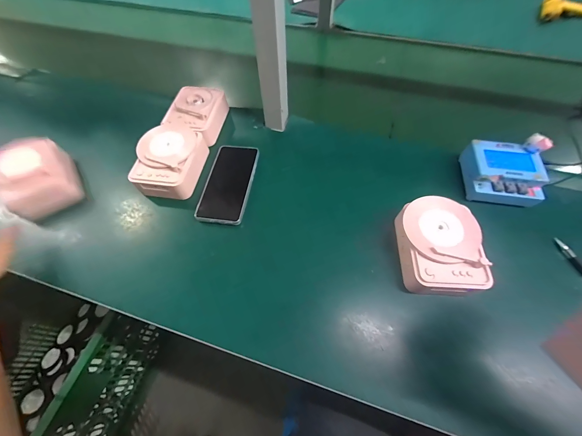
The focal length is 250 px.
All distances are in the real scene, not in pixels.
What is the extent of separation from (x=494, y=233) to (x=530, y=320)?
141 mm

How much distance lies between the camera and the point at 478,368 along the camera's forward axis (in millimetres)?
472

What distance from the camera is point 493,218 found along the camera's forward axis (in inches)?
16.51

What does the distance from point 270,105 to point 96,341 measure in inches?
28.06

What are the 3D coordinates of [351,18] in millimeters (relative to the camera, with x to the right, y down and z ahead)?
(246, -810, 1028)

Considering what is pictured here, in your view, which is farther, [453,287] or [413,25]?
[413,25]

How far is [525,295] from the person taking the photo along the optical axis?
1.302 ft

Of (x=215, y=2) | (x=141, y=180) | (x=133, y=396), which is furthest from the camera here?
(x=215, y=2)

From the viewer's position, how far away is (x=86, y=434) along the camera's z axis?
73.6 centimetres

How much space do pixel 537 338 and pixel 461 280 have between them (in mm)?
205

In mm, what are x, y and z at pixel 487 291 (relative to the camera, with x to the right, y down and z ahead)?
(344, 129, 442)

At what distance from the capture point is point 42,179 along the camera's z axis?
425mm

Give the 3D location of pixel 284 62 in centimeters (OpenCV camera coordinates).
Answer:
(-1.1, -26.2, 42.6)

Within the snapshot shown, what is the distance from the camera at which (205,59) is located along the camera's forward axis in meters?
0.844

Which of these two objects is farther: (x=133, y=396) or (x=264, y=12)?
(x=133, y=396)

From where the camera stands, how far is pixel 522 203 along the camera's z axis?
40.4 cm

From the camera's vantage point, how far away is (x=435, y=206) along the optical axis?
1.199 ft

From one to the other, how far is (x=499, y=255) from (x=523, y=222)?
0.065 meters

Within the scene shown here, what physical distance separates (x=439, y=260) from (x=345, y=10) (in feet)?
3.664

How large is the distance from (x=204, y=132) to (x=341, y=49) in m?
0.550

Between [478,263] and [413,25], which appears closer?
[478,263]

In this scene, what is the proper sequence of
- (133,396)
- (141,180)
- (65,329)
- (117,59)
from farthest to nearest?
(65,329), (133,396), (117,59), (141,180)

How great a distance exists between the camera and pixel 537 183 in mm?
392
